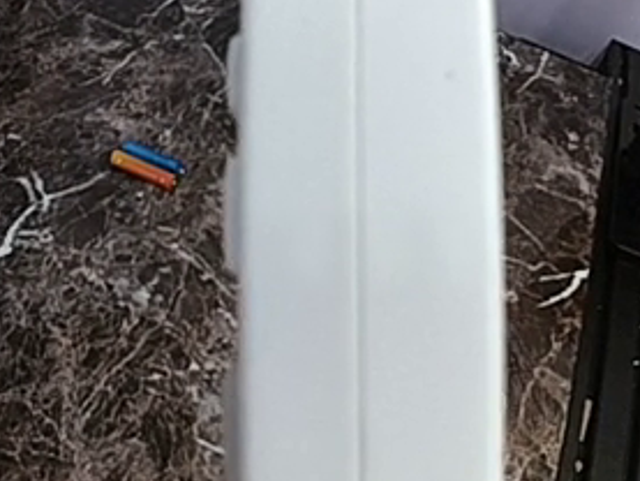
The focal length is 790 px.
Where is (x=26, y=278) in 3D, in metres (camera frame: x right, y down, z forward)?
(-0.161, 0.024, 0.417)

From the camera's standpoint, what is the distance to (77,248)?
1.444 feet

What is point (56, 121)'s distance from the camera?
1.650 ft

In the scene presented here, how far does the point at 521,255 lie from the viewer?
510 mm

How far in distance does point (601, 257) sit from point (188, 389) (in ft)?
0.975

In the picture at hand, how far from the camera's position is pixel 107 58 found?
55.8cm

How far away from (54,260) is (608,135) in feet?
1.478

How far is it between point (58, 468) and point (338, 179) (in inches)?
13.38

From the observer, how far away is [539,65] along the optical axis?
0.681 metres

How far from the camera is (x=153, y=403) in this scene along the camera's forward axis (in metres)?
0.388

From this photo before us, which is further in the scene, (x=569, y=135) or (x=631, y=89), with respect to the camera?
(x=631, y=89)

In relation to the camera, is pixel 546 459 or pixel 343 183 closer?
pixel 343 183

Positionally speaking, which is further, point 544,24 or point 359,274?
point 544,24

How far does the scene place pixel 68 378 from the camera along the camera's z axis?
384 mm

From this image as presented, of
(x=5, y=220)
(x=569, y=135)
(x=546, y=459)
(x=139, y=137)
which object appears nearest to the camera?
(x=546, y=459)

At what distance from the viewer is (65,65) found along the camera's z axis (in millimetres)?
542

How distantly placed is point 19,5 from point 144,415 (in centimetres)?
36.7

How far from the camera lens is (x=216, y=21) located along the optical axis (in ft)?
2.031

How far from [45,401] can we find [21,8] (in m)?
0.345

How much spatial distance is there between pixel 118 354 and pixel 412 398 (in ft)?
1.200

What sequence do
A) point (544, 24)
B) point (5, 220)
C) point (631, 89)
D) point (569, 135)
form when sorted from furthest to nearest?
point (544, 24) → point (631, 89) → point (569, 135) → point (5, 220)

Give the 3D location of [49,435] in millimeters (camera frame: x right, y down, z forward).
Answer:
(-129, 96, 361)

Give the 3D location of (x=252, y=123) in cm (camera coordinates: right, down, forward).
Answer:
(-0.5, -0.8, 5.7)
